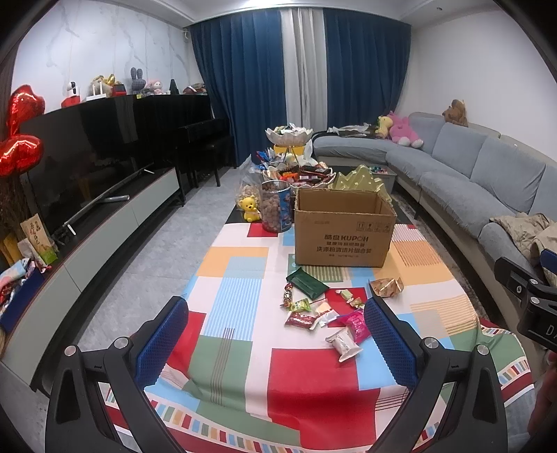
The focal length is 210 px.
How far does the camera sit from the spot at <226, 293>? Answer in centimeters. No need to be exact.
48 centimeters or so.
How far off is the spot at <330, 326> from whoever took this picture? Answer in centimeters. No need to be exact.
Close to 39 centimeters.
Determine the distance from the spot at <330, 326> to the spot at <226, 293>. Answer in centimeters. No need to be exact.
I'd say 24 centimeters.
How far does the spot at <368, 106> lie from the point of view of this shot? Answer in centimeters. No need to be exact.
About 234 centimeters.
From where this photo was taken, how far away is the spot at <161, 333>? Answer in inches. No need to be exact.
I'd estimate 3 inches.
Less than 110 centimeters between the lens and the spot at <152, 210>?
no
